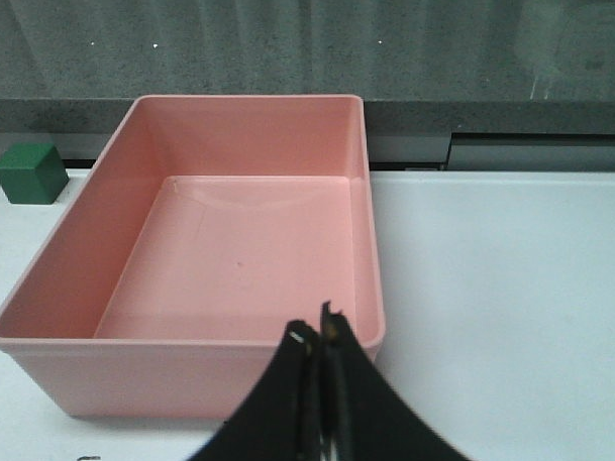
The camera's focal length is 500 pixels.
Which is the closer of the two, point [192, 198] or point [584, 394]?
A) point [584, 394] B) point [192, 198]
A
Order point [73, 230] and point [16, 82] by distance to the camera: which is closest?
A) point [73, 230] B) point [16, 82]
A
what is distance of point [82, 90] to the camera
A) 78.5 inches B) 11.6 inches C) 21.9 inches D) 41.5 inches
C
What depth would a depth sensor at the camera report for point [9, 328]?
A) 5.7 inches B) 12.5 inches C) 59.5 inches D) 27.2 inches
B
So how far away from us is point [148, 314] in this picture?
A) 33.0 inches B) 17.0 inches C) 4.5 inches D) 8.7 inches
B
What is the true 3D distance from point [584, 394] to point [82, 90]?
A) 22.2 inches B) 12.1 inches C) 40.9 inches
A
